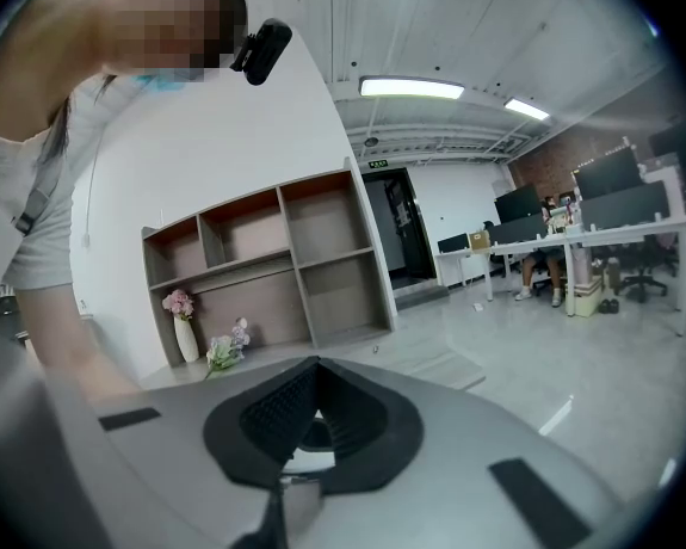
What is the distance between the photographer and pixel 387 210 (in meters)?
3.73

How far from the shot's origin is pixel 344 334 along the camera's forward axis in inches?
25.17

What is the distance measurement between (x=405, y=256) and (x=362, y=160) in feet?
6.80

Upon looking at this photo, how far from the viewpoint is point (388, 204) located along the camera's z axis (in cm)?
373.0

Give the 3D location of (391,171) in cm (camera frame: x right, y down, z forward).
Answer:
(100.7, -205.3, 329.9)

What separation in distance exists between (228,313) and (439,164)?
4442mm

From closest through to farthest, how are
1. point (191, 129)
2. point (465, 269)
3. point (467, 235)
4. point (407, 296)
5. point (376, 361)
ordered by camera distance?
1. point (376, 361)
2. point (191, 129)
3. point (467, 235)
4. point (407, 296)
5. point (465, 269)

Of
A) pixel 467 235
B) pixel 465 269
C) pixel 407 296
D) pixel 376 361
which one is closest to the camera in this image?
pixel 376 361

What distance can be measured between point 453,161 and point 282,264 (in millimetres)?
4508

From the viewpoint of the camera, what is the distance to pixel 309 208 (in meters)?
0.67

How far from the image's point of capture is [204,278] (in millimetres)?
615

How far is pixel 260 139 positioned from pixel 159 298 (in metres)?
0.83

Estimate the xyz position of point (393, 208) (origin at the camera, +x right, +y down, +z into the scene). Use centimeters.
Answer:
(109.1, -141.7, 372.6)

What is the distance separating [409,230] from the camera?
3503 mm

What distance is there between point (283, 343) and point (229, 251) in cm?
43.2

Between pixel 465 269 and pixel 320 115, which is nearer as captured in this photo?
pixel 320 115

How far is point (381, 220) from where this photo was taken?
12.213ft

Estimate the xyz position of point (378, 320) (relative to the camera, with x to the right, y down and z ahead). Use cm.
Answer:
(13.9, 17.7, 68.7)

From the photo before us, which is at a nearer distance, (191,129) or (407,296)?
(191,129)

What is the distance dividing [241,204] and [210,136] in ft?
1.77

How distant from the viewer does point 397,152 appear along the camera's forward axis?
3.02m

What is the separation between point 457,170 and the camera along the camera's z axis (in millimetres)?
3320

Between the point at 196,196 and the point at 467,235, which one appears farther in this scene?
the point at 467,235
